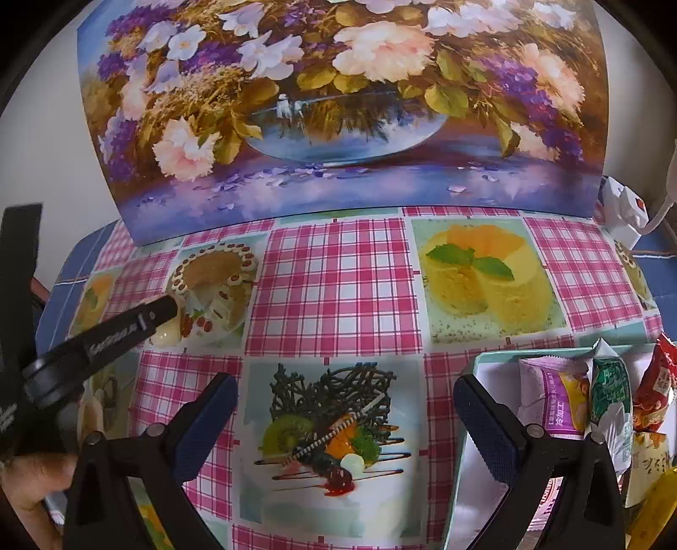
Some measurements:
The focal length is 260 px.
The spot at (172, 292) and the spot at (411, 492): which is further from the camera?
The spot at (172, 292).
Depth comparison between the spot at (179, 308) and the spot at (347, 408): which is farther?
The spot at (179, 308).
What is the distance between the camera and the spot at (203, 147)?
7.4 inches.
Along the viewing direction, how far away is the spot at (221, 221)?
9.7 inches.
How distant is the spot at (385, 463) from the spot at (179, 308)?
8.3 inches.
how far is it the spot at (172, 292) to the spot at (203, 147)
5.7 inches.
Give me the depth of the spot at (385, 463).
4.9 inches.
